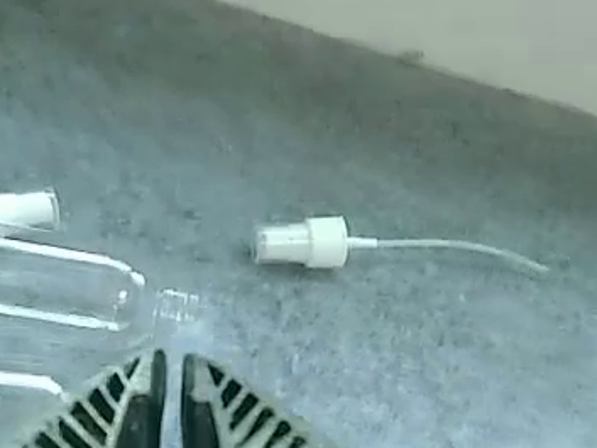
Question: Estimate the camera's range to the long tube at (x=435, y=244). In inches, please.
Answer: 14.7

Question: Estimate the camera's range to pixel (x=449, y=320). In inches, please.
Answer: 13.7

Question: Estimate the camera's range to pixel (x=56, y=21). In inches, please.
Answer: 16.9

